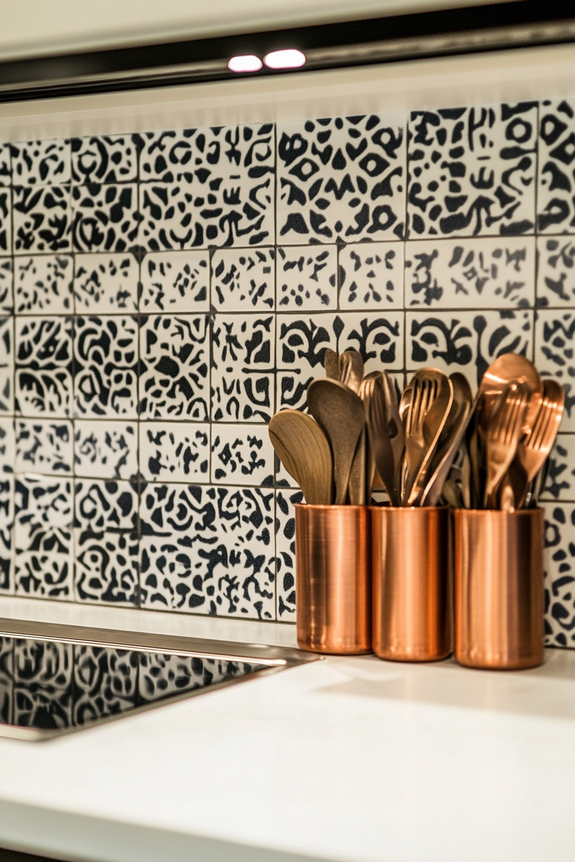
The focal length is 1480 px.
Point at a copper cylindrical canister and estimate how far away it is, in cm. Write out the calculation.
Pixel: (498, 588)
Endpoints: (497, 510), (502, 669)
Size in the image = sqrt((502 - 497)^2 + (669 - 510)^2) = 159 px
Real size ≈ 13.9 cm
Distance from the camera = focal length * real size / size in the image = 1480 * 13.9 / 159 = 129.4 cm
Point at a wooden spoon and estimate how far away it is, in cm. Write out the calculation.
Pixel: (338, 426)
Endpoints: (329, 380), (344, 503)
Size in the image = sqrt((344 - 329)^2 + (503 - 380)^2) = 124 px
Real size ≈ 11.5 cm
Distance from the camera = focal length * real size / size in the image = 1480 * 11.5 / 124 = 137.3 cm
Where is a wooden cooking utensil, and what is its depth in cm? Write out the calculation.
Pixel: (303, 454)
Endpoints: (283, 410), (328, 504)
Size in the image = sqrt((328 - 283)^2 + (504 - 410)^2) = 104 px
Real size ≈ 9.7 cm
Distance from the camera = focal length * real size / size in the image = 1480 * 9.7 / 104 = 138.0 cm
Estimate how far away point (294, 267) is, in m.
1.503
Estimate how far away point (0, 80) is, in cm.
126.5
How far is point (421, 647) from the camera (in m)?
1.333
